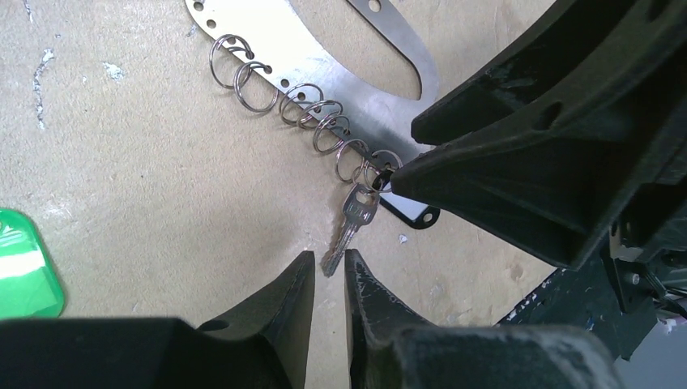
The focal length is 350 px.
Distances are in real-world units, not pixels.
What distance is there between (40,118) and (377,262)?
16.7 cm

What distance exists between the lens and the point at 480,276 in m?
0.240

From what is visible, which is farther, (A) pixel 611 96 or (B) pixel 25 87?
(B) pixel 25 87

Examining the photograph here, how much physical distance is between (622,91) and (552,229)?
67mm

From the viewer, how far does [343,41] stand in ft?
0.609

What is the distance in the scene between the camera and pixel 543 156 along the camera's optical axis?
110 mm

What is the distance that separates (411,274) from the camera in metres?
0.214

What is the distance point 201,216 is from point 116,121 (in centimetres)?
5.2

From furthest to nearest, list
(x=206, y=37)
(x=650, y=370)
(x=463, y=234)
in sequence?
(x=650, y=370)
(x=463, y=234)
(x=206, y=37)

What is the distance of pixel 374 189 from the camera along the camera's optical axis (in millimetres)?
195

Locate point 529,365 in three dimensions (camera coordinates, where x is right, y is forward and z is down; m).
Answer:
(0.016, 0.031, 0.015)

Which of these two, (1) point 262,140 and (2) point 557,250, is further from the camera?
(1) point 262,140

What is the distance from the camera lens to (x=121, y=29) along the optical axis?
141 millimetres

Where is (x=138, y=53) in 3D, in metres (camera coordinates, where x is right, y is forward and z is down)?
(-0.088, 0.144, -0.061)

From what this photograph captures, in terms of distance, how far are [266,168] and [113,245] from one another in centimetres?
7.3

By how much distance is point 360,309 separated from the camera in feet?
0.281

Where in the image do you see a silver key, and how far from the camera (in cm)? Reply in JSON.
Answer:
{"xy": [357, 212], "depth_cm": 18.9}

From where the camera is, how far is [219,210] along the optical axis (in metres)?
0.162
